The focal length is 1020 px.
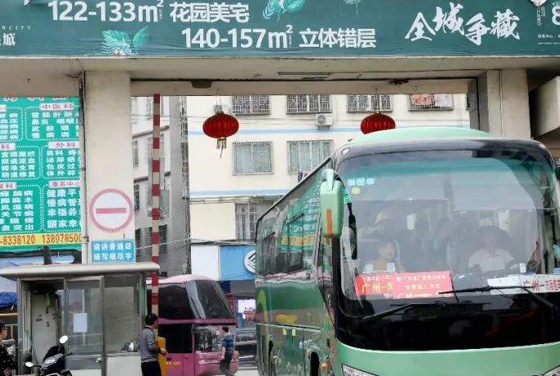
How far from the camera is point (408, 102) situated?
44.6 meters

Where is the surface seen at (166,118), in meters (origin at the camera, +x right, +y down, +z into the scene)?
(-5.51, -3.35, 49.66)

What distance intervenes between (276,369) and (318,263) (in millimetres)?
5164

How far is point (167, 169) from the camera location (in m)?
49.7

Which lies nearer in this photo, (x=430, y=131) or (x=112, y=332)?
(x=430, y=131)

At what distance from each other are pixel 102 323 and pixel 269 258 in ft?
9.82

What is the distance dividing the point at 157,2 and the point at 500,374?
9.65 m

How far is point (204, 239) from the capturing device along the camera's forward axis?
42.3 meters

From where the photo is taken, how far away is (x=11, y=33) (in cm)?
1659

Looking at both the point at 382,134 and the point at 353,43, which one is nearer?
the point at 382,134

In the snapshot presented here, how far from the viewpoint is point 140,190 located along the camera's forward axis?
51.1m

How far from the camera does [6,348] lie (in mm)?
13664

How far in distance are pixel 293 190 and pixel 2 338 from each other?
177 inches

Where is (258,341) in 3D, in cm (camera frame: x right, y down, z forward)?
(-40, 292, 1929)

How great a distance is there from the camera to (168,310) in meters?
26.2

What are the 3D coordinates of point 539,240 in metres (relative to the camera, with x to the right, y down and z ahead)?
(2.61, 0.53, 10.14)

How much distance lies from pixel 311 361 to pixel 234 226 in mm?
30094

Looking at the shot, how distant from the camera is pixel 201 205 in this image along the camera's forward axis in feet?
140

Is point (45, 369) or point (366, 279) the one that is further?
point (45, 369)

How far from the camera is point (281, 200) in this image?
1612 centimetres

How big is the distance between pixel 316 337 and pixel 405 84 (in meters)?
8.70

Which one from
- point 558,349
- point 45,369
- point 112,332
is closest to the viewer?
point 558,349

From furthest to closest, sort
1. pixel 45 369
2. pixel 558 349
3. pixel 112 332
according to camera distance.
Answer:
1. pixel 112 332
2. pixel 45 369
3. pixel 558 349
